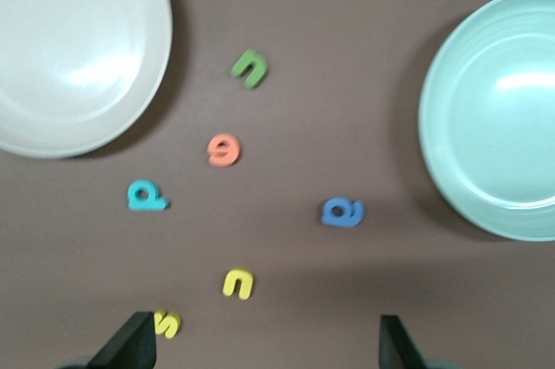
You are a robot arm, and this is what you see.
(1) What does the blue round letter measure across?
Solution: 2.5 cm
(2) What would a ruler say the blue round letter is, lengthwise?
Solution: 3.6 cm
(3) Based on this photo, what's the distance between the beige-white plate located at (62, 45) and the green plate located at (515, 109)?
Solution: 38.0 cm
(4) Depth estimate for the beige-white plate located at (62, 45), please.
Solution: 31.3 cm
